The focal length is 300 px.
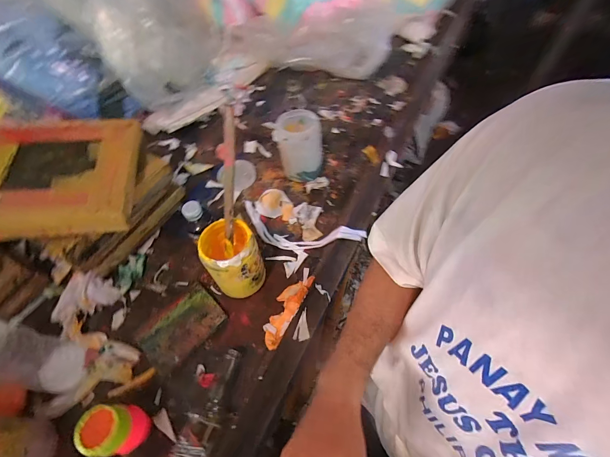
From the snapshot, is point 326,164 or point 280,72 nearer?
point 326,164

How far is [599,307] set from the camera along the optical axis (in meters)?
0.17

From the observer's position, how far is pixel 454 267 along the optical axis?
0.26 m

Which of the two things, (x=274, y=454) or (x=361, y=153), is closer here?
(x=274, y=454)

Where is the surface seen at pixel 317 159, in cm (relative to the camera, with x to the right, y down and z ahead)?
(2.7, -15.0, 65.1)

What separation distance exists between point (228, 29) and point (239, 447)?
1083 mm

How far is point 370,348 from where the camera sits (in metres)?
0.37

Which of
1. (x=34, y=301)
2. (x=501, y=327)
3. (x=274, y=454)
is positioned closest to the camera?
(x=501, y=327)

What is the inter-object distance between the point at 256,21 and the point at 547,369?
3.556ft

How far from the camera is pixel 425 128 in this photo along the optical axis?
194.7 centimetres

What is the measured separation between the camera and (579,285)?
6.88 inches

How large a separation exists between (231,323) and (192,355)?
84 mm

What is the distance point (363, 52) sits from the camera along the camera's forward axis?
90.2 cm

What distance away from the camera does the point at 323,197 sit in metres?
0.70

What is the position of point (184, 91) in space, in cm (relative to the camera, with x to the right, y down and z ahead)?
(-34.8, -39.5, 86.4)

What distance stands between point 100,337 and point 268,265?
1.088ft

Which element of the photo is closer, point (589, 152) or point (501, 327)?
point (589, 152)

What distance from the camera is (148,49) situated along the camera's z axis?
26.58 inches

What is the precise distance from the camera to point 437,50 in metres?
1.02

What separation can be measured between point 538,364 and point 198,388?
1.597ft

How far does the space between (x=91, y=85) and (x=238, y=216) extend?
1.549 feet

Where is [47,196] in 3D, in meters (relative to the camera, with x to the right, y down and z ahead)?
(-0.400, -0.050, 0.466)

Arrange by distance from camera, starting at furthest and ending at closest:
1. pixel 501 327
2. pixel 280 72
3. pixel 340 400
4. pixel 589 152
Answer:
pixel 280 72
pixel 340 400
pixel 501 327
pixel 589 152
